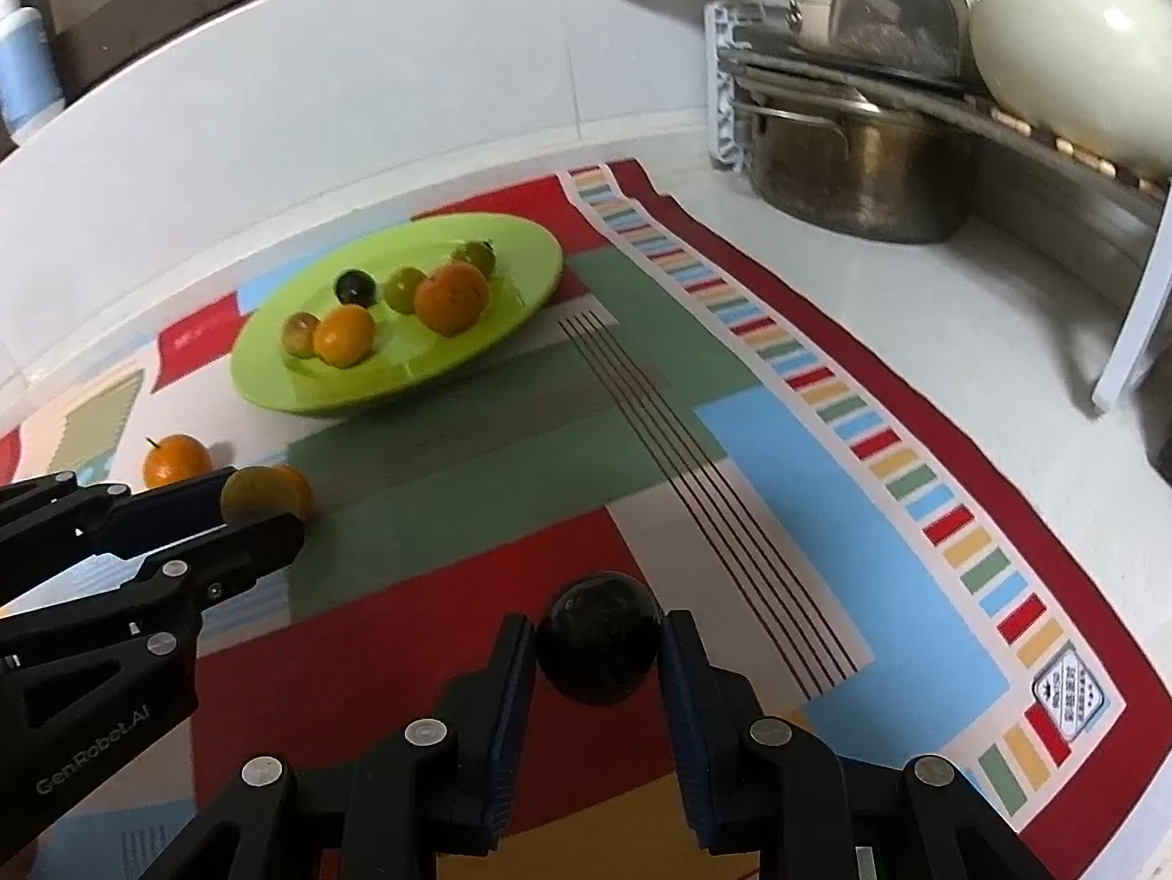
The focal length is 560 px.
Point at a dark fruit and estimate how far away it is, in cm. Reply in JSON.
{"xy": [599, 629], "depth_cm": 10.6}
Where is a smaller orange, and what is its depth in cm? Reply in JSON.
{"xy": [345, 331], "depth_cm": 26.7}
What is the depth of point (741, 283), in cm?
30.8
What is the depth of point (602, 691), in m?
0.108
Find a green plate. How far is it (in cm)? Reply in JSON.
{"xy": [410, 356], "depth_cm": 27.9}
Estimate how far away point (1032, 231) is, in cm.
33.9
